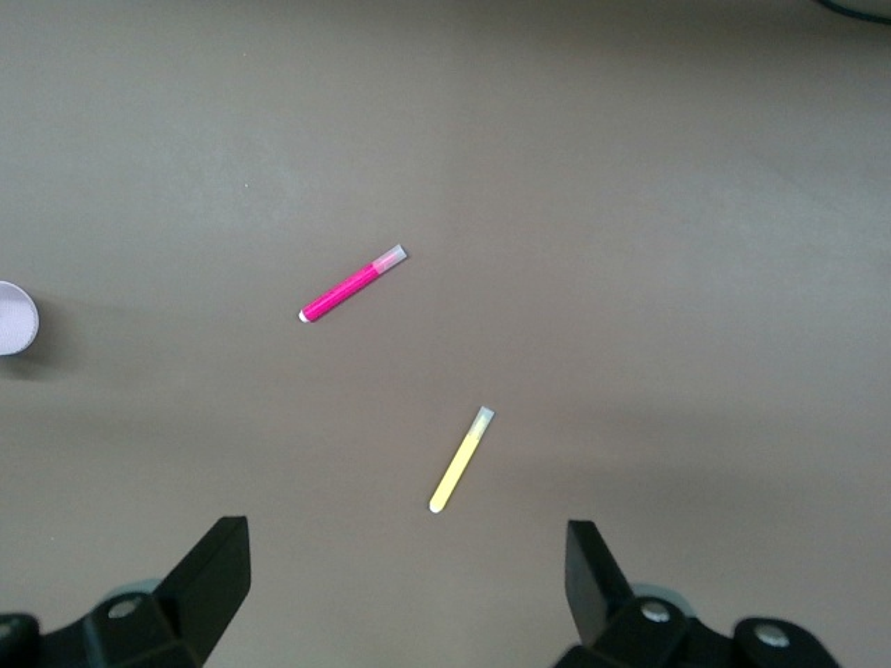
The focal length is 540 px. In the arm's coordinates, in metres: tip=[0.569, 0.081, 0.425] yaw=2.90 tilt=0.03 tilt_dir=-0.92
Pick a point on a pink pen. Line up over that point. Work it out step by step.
Pink pen: pixel (351, 285)
Spot straight below the gripper: (445, 352)
Gap right in the image: about -0.099 m
Gap up in the image: about 0.076 m
Image right, in the arm's axes = (cos(yaw), sin(yaw)) = (cos(2.90), sin(2.90)) = (-0.971, 0.239)
Image up, in the arm's axes = (-sin(yaw), cos(yaw)) = (-0.239, -0.971)
Move = gap right * image right + gap up * image up = -0.099 * (-0.971, 0.239) + 0.076 * (-0.239, -0.971) = (0.078, -0.097) m
Target = tip + move = (0.569, 0.081) + (0.078, -0.097) = (0.647, -0.016) m
Distance to move = sqrt(0.078^2 + (-0.097)^2) = 0.124 m
Lined up before moving (within 0.02 m)? 0.124 >= 0.02, so no
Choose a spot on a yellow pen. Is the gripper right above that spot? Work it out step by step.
Yellow pen: pixel (460, 461)
Spot straight below the gripper: (445, 352)
Gap right in the image: about 0.015 m
Gap up in the image: about -0.122 m
Image right, in the arm's axes = (cos(yaw), sin(yaw)) = (cos(2.90), sin(2.90)) = (-0.971, 0.239)
Image up, in the arm's axes = (-sin(yaw), cos(yaw)) = (-0.239, -0.971)
Move = gap right * image right + gap up * image up = 0.015 * (-0.971, 0.239) + (-0.122) * (-0.239, -0.971) = (0.015, 0.122) m
Target = tip + move = (0.569, 0.081) + (0.015, 0.122) = (0.584, 0.203) m
Distance to move = sqrt(0.015^2 + 0.122^2) = 0.123 m
Lined up (within 0.02 m)? 0.123 >= 0.02, so no
